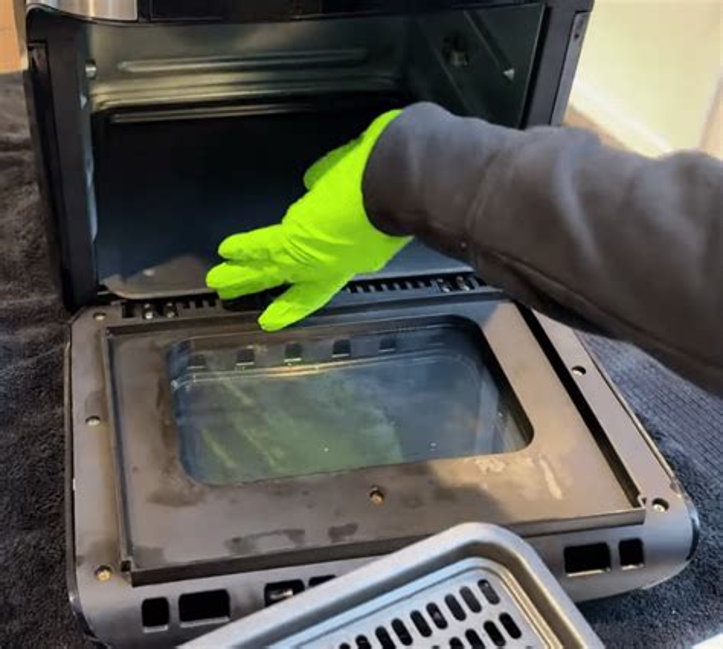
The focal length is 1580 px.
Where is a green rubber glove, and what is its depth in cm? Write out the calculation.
Location: (311, 240)
Edge pixels: (232, 298), (398, 112)
Apparent span = √((398 - 232)² + (298 - 112)²) = 249 px
Physical span ≈ 16.1 cm
Distance = focal length · physical span / apparent span = 1580 · 16.1 / 249 = 102.2 cm
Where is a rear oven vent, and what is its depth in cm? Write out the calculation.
Location: (348, 292)
Edge pixels: (122, 310), (482, 283)
Apparent span = √((482 - 122)² + (310 - 283)²) = 361 px
Physical span ≈ 26.0 cm
Distance = focal length · physical span / apparent span = 1580 · 26.0 / 361 = 113.8 cm
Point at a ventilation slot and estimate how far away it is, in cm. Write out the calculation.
Location: (203, 607)
Edge pixels: (179, 610), (229, 603)
Apparent span = √((229 - 179)² + (610 - 603)²) = 50 px
Physical span ≈ 3.0 cm
Distance = focal length · physical span / apparent span = 1580 · 3.0 / 50 = 94.8 cm
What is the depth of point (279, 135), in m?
1.302
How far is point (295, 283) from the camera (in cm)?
108.5
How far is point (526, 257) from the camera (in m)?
0.891
